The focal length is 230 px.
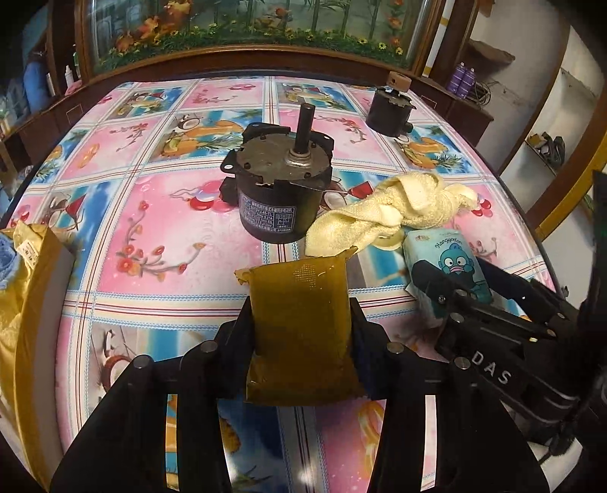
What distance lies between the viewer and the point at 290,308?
9.8cm

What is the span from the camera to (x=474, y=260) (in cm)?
13.9

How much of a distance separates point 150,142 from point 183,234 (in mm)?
163

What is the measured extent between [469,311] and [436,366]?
0.155 ft

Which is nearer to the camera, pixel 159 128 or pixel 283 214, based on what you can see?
pixel 283 214

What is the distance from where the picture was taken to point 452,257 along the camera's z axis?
14.3 cm

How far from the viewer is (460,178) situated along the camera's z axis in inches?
9.90

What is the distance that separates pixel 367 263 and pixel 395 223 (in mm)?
40

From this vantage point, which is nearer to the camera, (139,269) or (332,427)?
(332,427)

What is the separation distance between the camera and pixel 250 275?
0.103 m

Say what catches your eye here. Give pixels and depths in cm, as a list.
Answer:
- brown pouch [302,334]: 9.5 cm
- table [114,235]: 14.5 cm

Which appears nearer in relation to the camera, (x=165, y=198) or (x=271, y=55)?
(x=165, y=198)

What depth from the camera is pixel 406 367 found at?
0.064 metres

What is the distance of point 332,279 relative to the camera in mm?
100

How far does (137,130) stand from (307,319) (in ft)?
1.070

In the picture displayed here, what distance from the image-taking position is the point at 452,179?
0.251m

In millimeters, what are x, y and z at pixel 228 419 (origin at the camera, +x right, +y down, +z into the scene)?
(-38, 92, 96)

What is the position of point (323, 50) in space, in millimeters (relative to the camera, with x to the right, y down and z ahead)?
(110, -947, 819)
